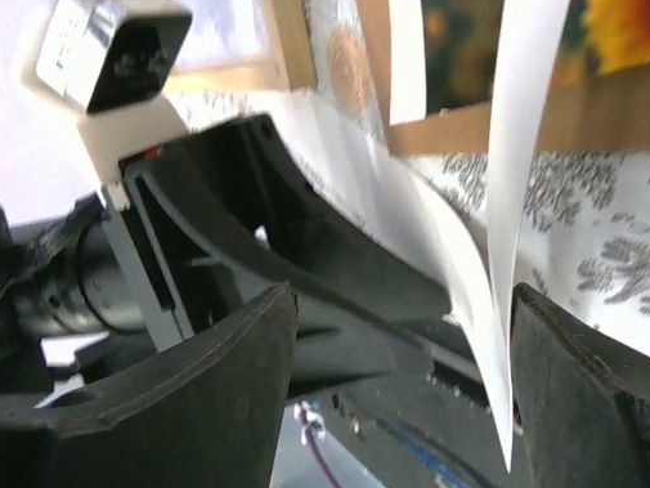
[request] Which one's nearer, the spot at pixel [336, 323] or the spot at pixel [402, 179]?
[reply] The spot at pixel [336, 323].
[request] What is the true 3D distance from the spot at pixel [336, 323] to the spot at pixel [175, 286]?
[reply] 2.2 inches.
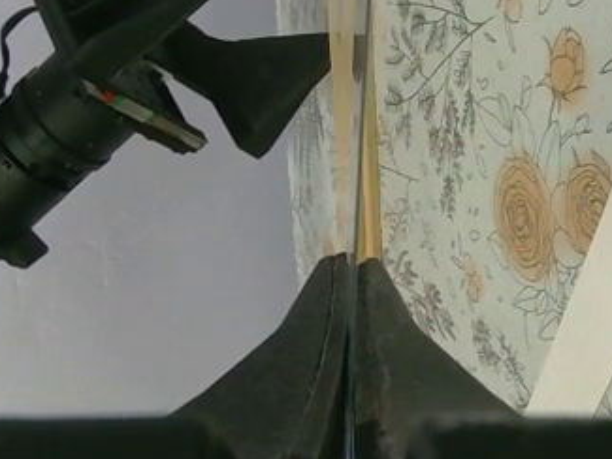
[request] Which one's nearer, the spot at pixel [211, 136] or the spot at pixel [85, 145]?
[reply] The spot at pixel [85, 145].
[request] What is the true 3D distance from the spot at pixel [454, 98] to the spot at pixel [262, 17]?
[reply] 14.8 inches.
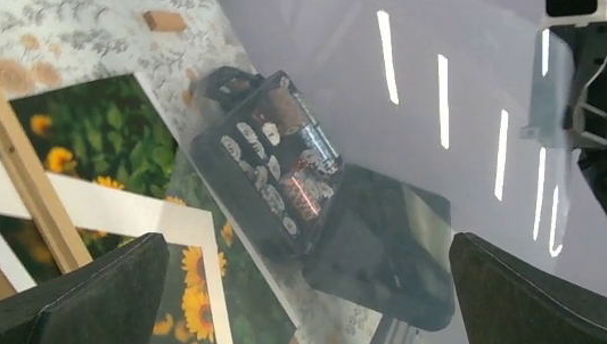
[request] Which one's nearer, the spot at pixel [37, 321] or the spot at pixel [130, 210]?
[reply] The spot at pixel [37, 321].
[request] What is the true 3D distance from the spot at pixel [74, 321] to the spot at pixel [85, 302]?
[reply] 0.2 inches.
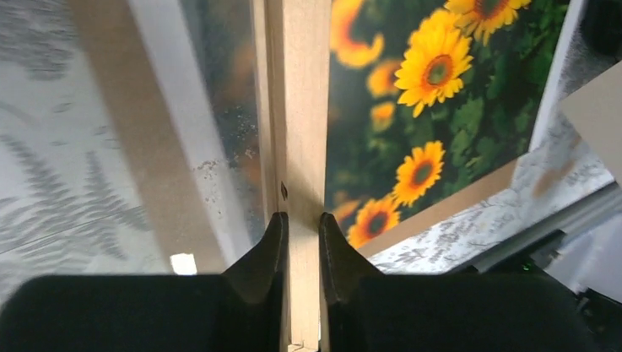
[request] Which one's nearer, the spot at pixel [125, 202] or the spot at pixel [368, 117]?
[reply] The spot at pixel [125, 202].
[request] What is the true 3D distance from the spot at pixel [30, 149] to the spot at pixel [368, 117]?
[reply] 6.3 inches.
